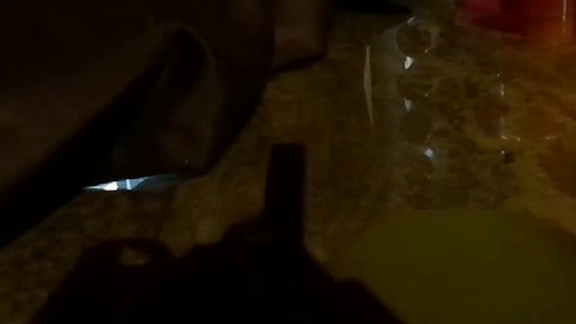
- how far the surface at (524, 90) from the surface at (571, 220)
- 19.7 cm
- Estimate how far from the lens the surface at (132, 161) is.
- 40.9 cm
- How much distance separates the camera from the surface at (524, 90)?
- 51.5 cm
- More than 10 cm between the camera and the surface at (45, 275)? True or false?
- True
